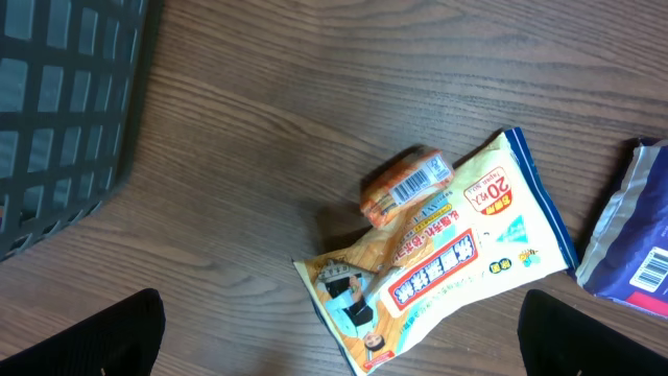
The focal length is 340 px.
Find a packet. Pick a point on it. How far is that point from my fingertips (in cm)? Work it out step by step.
Where the fingertips would meet: at (332, 308), depth ~ 9.5 cm
Packet: at (474, 240), depth ~ 28.2 cm
Ahead = object depth - fingertip depth = 28.2 - 9.5 = 18.7 cm
Right of the fingertips ~ 11.6 cm
Down from the fingertips ~ 0.9 cm
Distance = sqrt(ahead**2 + right**2 + down**2) = sqrt(18.7**2 + 11.6**2 + 0.9**2) = 22.0 cm
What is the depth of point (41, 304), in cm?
35.8
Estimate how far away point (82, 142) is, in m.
0.228
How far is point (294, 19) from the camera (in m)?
0.286
